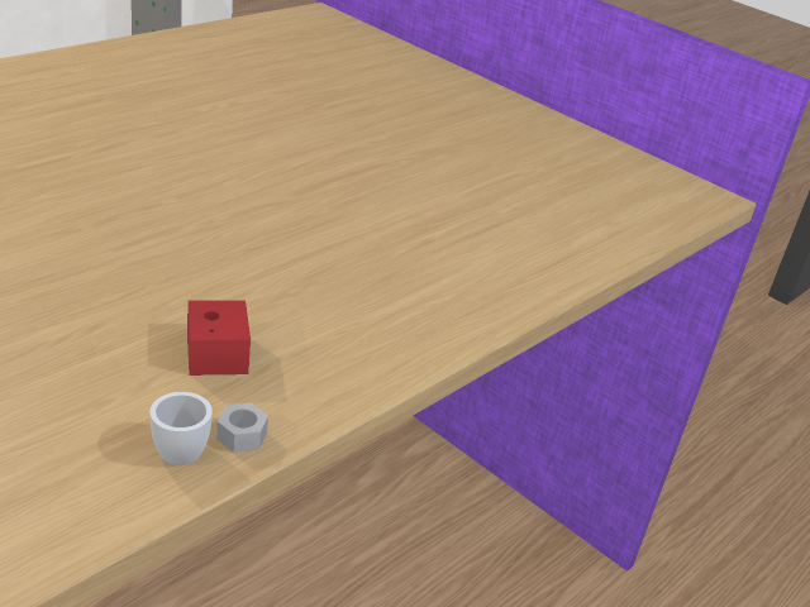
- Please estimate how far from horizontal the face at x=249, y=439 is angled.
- 88 degrees
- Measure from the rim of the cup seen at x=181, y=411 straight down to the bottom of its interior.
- 3.6 cm
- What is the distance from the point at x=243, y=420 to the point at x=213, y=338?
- 8.7 cm
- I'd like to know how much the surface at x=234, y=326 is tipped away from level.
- 0 degrees
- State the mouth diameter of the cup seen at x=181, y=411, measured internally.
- 4.1 cm
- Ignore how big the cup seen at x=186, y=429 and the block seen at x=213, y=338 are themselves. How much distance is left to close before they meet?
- 7.9 cm
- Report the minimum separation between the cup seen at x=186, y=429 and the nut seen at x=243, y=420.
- 1.0 cm
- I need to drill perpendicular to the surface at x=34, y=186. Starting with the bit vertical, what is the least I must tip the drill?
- 0 degrees
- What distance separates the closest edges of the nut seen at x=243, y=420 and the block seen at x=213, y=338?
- 6.6 cm
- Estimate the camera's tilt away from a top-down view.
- 57 degrees
